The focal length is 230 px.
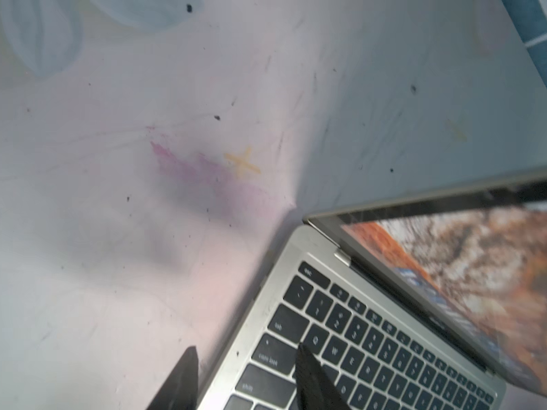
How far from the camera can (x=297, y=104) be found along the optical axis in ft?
0.50

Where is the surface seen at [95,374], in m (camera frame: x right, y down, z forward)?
(-0.089, 0.079, 0.100)

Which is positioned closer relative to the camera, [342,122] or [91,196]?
[91,196]

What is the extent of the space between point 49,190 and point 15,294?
0.04 meters

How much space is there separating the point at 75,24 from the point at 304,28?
0.12m

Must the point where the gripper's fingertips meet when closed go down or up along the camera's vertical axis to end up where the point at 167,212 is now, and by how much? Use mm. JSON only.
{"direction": "up", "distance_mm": 52}

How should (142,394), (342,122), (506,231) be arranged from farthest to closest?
(342,122)
(142,394)
(506,231)

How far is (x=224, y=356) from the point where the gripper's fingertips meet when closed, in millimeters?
42

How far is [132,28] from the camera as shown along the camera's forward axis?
10.8cm

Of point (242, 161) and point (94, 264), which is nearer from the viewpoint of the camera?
point (94, 264)

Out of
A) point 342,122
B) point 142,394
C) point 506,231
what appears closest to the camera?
point 506,231

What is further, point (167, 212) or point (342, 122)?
point (342, 122)

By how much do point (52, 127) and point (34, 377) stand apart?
0.11m

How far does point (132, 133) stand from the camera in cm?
10.8

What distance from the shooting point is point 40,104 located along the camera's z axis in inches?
3.58

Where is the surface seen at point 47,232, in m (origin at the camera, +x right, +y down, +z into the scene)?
(-0.102, 0.011, 0.092)

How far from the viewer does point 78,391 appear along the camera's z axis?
9.7cm

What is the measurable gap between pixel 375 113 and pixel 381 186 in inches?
1.97

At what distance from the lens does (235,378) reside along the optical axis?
0.12 meters

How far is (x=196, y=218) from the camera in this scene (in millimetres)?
122

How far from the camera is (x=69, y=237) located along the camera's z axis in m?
0.10

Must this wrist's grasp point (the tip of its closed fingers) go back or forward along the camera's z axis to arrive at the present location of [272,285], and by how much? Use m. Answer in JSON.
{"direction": "forward", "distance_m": 0.044}

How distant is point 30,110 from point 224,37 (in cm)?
9.9

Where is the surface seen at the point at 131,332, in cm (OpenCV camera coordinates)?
(-7.4, 6.2, 10.7)

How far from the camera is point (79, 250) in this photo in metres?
0.10

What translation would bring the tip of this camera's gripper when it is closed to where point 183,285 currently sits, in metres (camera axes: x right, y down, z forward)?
(-0.039, -0.014, 0.028)

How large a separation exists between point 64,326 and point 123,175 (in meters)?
0.07
